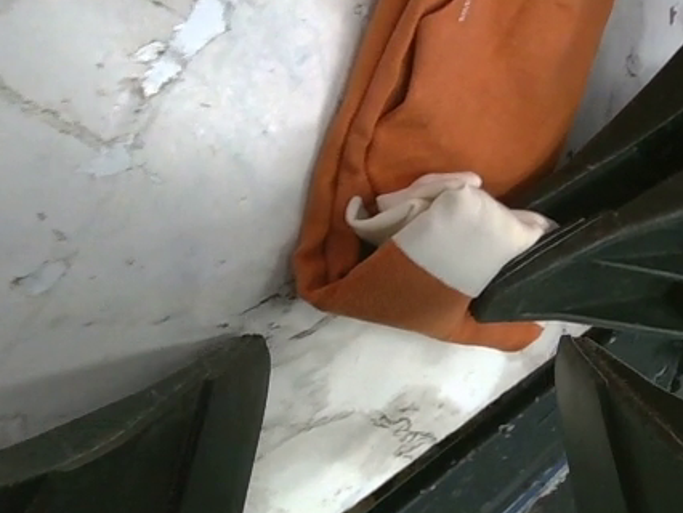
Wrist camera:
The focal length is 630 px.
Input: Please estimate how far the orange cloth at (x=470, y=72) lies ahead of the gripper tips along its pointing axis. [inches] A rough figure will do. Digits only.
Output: 2
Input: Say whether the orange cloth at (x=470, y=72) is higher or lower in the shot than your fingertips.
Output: higher
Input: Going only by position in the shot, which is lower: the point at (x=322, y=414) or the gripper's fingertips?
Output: the point at (x=322, y=414)
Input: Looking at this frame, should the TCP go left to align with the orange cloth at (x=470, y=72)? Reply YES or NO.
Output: NO
